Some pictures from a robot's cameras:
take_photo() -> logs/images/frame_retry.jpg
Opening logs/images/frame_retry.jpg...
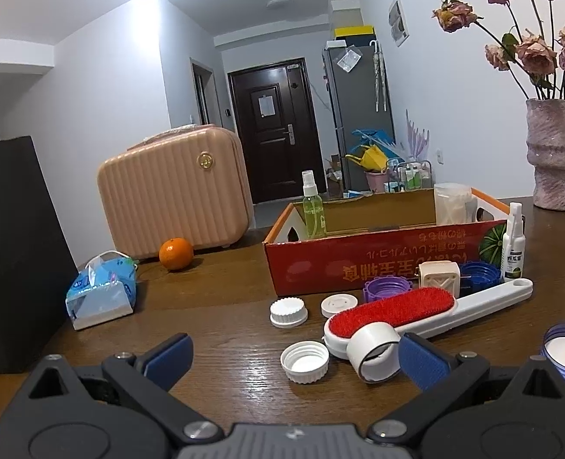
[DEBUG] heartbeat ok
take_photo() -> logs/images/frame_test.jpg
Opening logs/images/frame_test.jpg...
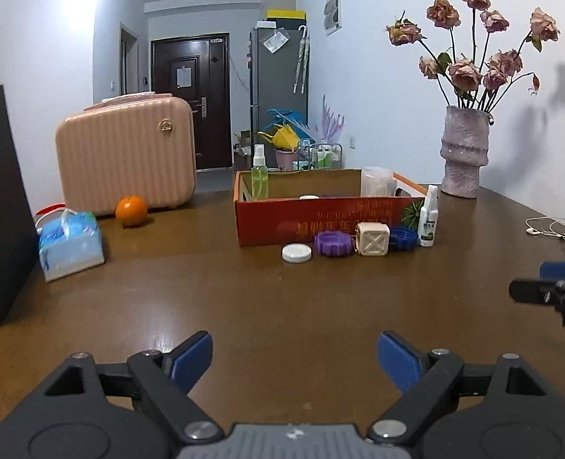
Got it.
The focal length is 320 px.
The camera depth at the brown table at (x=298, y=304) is 34.3 centimeters.
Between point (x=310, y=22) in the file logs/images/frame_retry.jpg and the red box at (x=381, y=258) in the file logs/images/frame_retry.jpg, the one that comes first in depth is the red box at (x=381, y=258) in the file logs/images/frame_retry.jpg.
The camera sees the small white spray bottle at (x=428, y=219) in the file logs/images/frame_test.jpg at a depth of 45.6 centimeters.
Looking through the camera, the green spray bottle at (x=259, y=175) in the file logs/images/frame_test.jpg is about 62.1 centimeters away.
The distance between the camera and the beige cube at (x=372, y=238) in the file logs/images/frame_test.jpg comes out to 43.9 centimeters.
